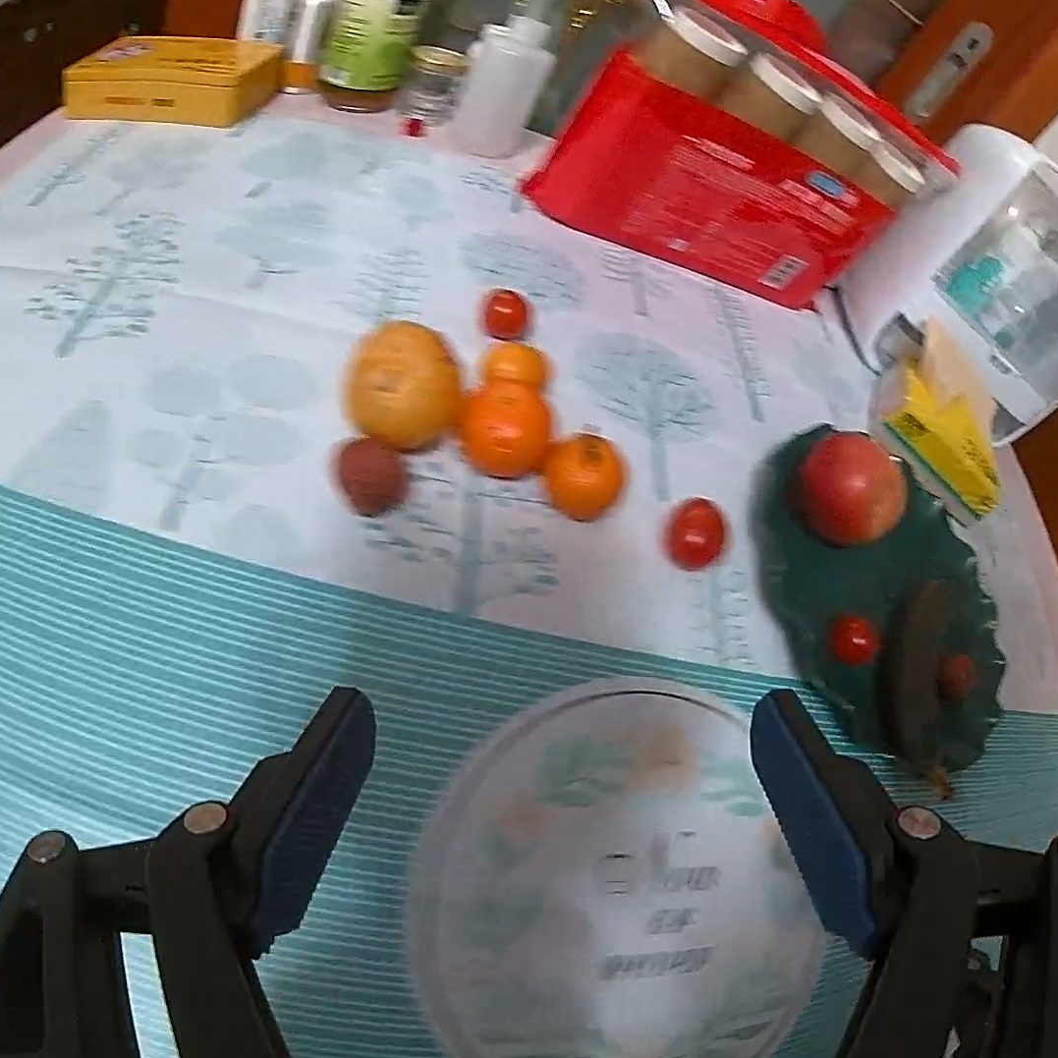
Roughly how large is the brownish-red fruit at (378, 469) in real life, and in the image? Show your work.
True size ≈ 2.7 cm
Opposite edges: (342, 491), (401, 457)
Size in pixels = sqrt((401 - 342)^2 + (491 - 457)^2) = 68 px
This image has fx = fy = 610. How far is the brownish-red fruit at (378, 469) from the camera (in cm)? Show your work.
Distance from the camera = focal length * true size / size in pixels = 610 * 2.7 / 68 = 24.2 cm
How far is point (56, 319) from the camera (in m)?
0.218
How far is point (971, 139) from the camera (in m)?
0.364
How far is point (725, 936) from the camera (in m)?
0.215
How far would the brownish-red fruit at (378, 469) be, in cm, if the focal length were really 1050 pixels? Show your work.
Distance from the camera = focal length * true size / size in pixels = 1050 * 2.7 / 68 = 41.7 cm
